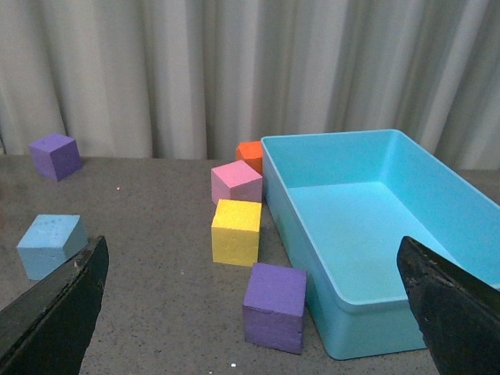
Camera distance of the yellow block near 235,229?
Approx. 42.8 cm.
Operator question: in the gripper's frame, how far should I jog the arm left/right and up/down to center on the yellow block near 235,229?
1.4 cm to the right / 21.0 cm down.
